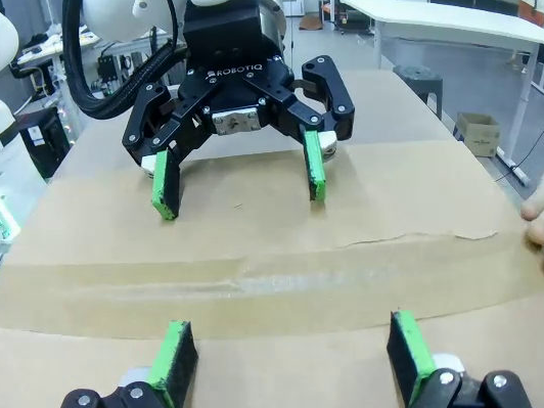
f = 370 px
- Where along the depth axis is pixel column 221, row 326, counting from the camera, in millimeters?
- 149 millimeters
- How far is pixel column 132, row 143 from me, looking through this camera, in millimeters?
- 228 millimeters
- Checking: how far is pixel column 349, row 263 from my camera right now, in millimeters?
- 187 millimeters
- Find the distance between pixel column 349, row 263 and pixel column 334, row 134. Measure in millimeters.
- 78 millimeters
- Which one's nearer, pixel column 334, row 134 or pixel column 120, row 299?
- pixel column 120, row 299
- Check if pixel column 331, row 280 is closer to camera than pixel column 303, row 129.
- yes
